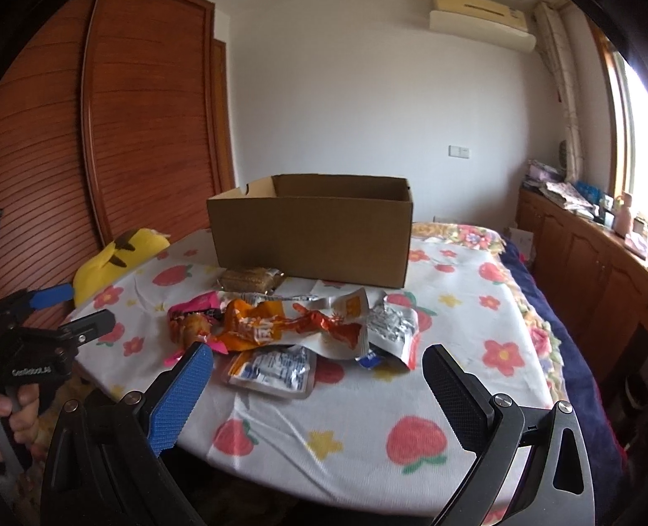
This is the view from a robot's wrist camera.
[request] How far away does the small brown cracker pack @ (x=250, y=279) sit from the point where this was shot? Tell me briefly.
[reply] About 34.1 centimeters.
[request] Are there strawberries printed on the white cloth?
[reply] Yes, the white cloth has strawberries printed on it.
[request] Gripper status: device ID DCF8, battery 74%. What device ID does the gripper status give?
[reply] The device ID is DCF8.
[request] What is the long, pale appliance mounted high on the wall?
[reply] It is a wall-mounted air conditioner.
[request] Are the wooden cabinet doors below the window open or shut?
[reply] The cabinet doors below the window are shut.
